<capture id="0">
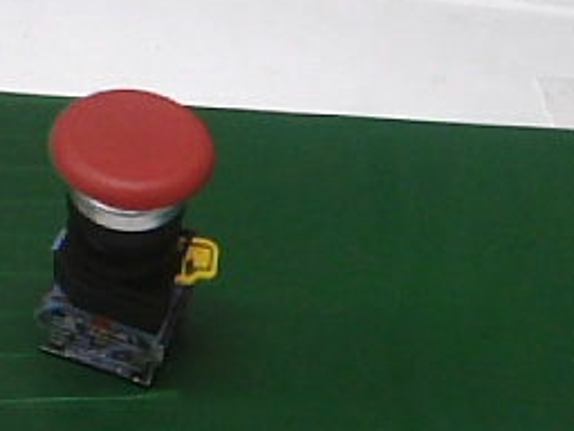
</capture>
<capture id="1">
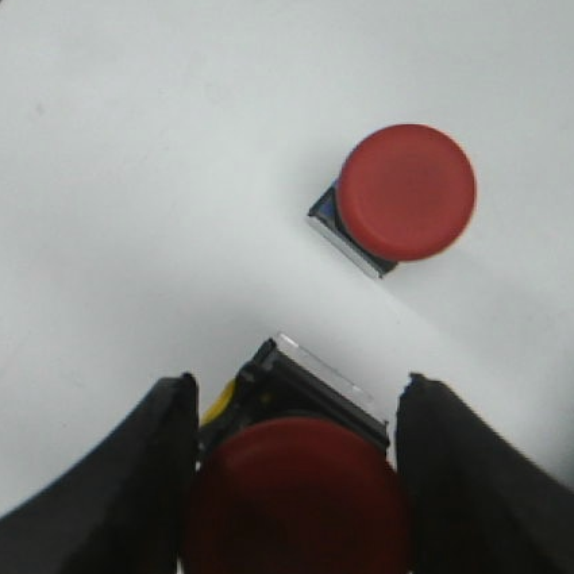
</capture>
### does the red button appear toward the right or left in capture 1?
right

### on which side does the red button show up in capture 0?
left

